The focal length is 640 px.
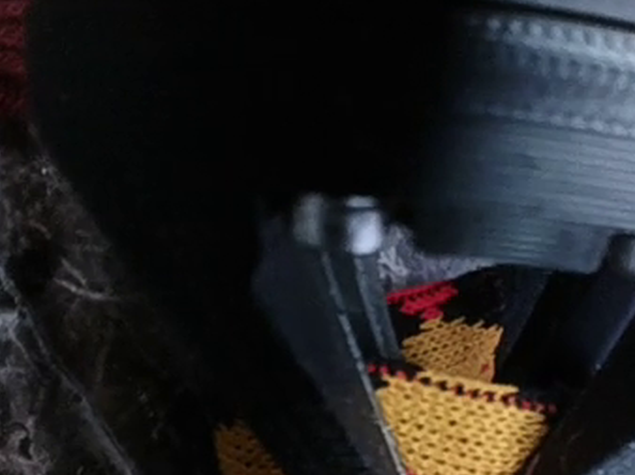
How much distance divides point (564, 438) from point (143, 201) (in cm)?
4.6

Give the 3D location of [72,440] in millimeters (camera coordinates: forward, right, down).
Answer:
(77, -32, 25)

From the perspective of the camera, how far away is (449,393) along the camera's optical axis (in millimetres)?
64

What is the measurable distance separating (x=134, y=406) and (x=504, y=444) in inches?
1.90

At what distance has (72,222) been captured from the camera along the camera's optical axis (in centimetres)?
8.1

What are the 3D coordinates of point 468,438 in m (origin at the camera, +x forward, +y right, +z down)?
(0.064, 0.016, 0.021)

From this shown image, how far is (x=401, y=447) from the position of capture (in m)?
0.066

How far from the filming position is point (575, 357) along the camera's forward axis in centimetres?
7.0

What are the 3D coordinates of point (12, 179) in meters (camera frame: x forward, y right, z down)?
(0.077, -0.040, -0.008)

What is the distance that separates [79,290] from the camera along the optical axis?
0.264 ft

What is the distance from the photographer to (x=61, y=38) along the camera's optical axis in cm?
3.5

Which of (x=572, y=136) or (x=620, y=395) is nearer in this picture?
(x=572, y=136)

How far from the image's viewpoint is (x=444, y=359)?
0.085 m

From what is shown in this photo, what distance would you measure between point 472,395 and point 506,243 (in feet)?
0.099

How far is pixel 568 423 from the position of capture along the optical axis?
0.060 meters

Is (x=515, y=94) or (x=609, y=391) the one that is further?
(x=609, y=391)

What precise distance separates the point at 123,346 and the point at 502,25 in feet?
0.223

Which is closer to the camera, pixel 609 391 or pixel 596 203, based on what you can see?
pixel 596 203

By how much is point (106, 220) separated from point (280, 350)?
17mm

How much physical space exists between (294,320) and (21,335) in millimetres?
45

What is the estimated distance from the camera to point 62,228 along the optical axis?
80mm
